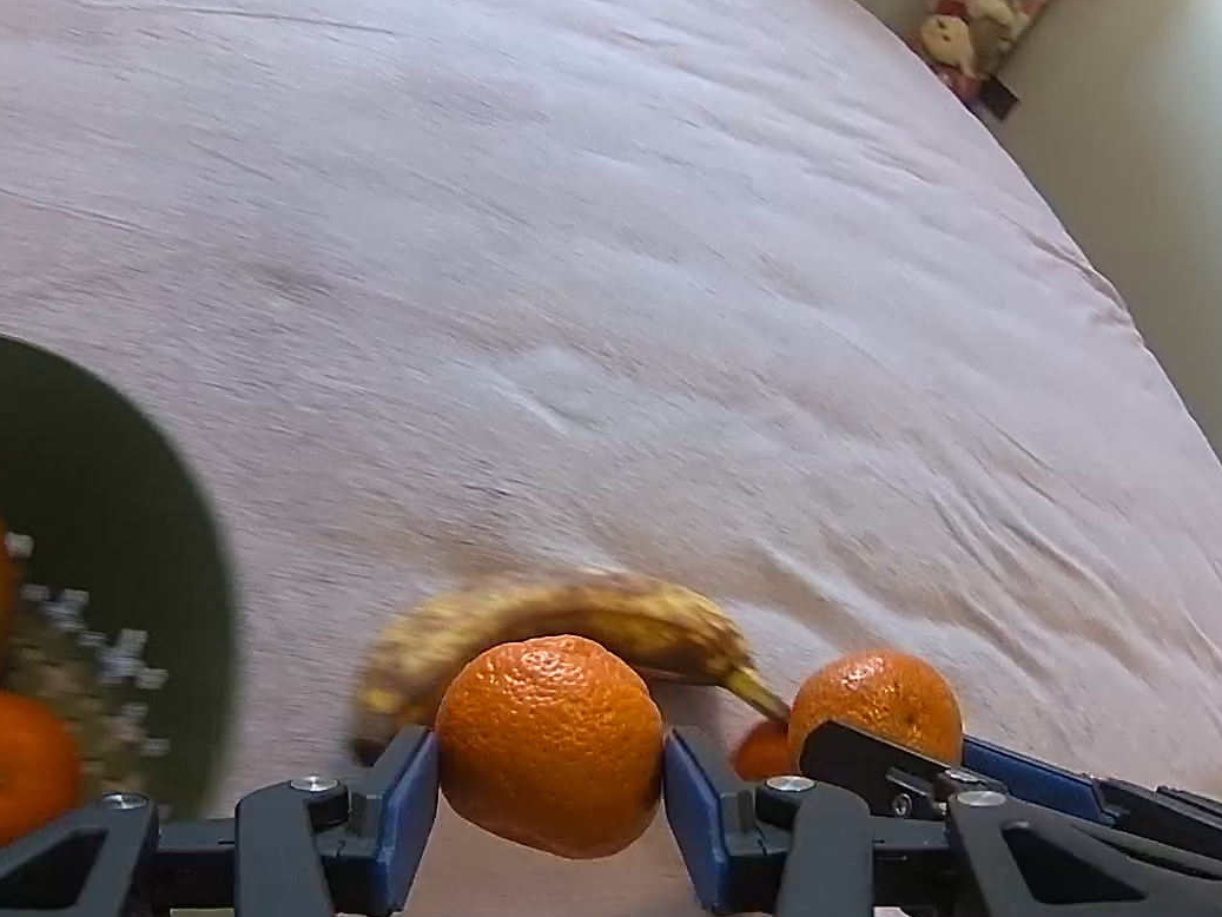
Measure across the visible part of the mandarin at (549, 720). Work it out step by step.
Actual size ≈ 3.9 cm
Opposite edges: (540, 850), (556, 637)
Apparent size = √((556 - 540)² + (850 - 637)²) = 214 px
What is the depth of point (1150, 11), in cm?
148.9
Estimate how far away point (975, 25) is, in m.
1.877
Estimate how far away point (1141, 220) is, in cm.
160.2
